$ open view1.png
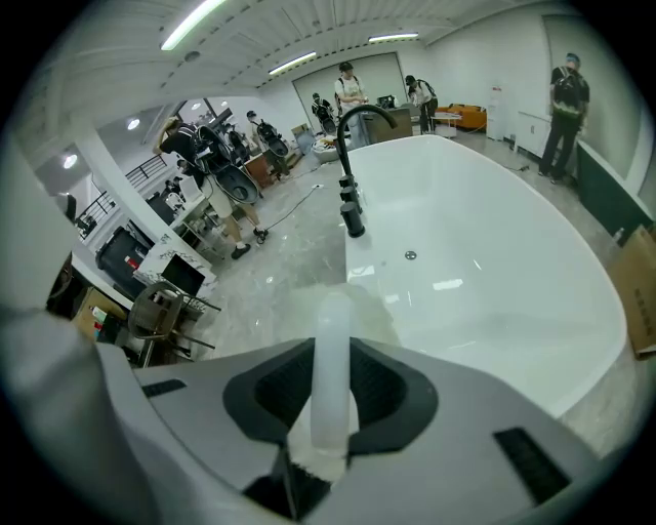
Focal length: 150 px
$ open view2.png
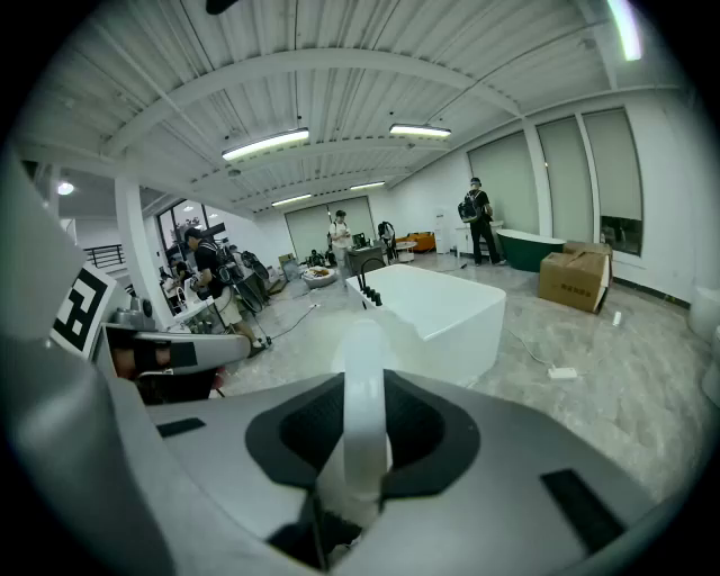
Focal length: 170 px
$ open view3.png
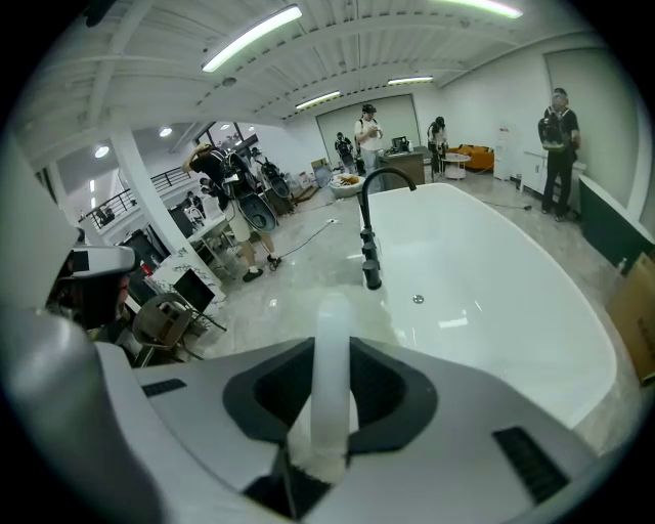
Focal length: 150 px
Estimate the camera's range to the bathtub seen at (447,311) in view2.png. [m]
1.37 metres
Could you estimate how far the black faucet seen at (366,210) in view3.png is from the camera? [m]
0.61 metres
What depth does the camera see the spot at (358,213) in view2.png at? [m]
6.37 metres
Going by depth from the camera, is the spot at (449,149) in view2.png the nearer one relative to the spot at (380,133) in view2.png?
Nope
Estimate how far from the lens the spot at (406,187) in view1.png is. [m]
1.06 metres
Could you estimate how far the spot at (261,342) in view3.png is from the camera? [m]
1.08 metres
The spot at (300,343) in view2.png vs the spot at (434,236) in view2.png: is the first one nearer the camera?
Yep
